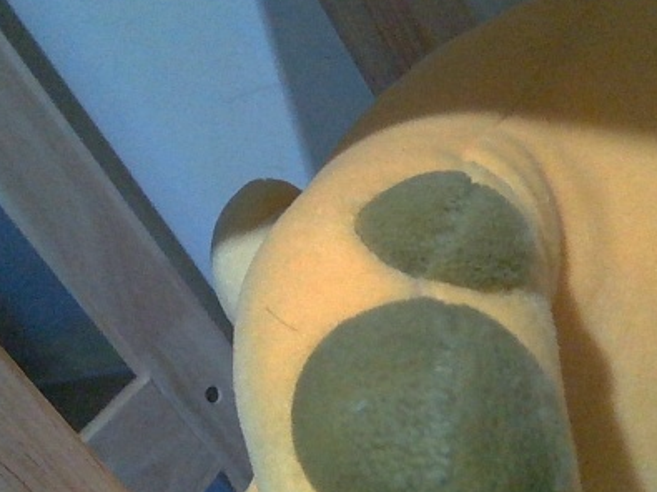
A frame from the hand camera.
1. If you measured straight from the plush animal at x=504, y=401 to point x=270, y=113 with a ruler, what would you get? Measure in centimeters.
My estimate is 33.9 cm.
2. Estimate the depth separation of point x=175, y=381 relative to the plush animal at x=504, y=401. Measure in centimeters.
by 38.2 cm
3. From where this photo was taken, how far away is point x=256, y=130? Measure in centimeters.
Its depth is about 39.3 cm.
